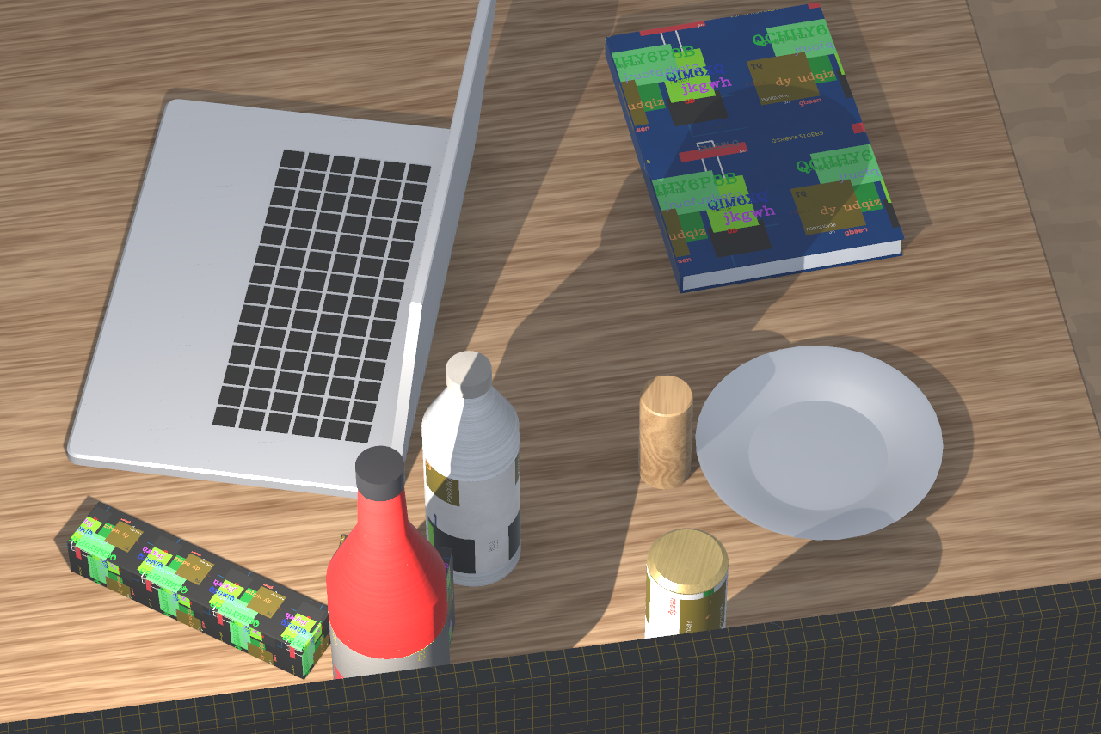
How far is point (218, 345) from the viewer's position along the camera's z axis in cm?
293.4

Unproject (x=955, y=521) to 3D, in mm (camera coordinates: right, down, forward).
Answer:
(281, 107, 2848)

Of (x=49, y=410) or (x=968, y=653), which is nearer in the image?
(x=968, y=653)

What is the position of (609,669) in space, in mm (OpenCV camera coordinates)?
(33, 170, 2304)

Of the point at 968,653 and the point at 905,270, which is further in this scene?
the point at 905,270

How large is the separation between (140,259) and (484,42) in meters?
0.309

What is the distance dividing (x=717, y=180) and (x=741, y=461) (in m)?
0.253

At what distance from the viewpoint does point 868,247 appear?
117.65 inches

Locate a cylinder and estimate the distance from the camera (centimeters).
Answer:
(665,431), 281.5 centimeters

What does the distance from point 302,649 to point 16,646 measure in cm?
20.1

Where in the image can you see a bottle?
[385, 581]

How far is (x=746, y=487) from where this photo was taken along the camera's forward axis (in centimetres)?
285.4

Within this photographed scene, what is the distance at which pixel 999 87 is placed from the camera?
4110mm

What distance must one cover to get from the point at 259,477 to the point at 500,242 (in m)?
0.280

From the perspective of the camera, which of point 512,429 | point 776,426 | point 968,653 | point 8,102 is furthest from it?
point 8,102

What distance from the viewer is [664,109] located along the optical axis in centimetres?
306.8

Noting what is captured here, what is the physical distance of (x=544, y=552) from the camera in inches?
111.50

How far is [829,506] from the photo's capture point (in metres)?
2.851

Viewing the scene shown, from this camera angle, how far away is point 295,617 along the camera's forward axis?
2.755 metres
